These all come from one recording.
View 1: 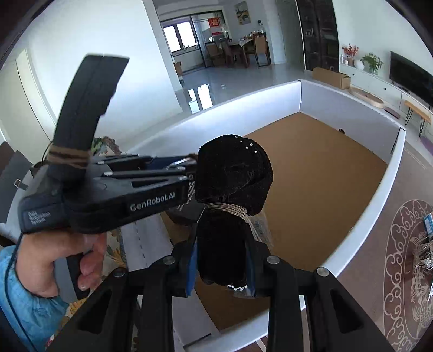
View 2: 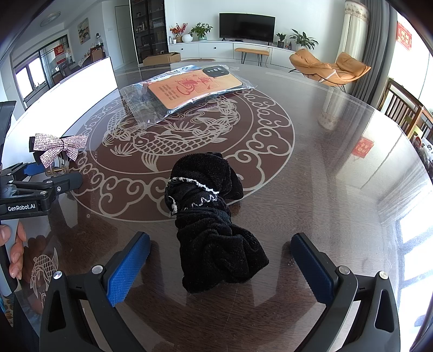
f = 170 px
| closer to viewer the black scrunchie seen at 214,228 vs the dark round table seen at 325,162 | the black scrunchie |
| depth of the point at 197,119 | 0.2 meters |
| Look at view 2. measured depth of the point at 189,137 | 0.2 meters |
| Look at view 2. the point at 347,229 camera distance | 0.1 meters |
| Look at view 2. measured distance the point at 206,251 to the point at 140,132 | 0.2 meters |
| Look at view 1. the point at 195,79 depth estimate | 3.4 meters |
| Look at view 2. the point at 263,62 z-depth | 2.0 meters |
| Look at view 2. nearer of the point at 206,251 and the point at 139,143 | the point at 206,251 |
